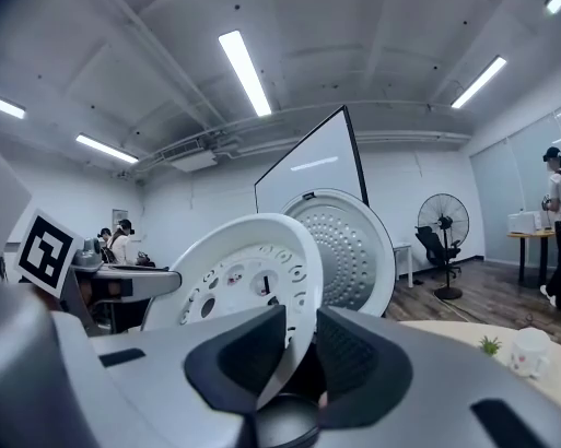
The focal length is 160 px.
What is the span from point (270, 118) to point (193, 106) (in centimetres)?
139.0

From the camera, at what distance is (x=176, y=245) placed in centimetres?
363.8

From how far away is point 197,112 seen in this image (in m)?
2.51

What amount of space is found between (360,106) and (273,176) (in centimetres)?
285.7

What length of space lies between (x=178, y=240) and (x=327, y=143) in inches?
156.59

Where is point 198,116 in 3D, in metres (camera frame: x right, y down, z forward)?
(-1.510, -1.910, 2.561)

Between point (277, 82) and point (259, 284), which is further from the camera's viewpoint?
point (277, 82)

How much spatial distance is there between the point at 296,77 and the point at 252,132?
4.595 ft

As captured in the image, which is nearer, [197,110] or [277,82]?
[277,82]

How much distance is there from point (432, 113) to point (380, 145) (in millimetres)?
1585

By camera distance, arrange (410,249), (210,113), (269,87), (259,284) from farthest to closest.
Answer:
1. (210,113)
2. (269,87)
3. (410,249)
4. (259,284)

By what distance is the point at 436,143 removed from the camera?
2495mm

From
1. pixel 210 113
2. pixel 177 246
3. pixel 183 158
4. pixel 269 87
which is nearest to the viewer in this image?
pixel 269 87

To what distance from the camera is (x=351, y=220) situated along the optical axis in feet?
0.78

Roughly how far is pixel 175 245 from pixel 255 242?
4.29 m

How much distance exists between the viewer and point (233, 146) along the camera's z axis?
2.88 meters

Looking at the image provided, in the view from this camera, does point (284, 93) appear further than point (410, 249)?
Yes

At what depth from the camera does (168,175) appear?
387.6cm

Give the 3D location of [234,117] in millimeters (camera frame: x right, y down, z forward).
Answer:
(-959, -2113, 2964)

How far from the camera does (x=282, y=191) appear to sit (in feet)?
3.82

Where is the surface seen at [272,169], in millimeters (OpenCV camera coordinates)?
(-65, -427, 1275)

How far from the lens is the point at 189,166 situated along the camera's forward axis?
330.2 cm

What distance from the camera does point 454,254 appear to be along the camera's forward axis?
189.0 centimetres
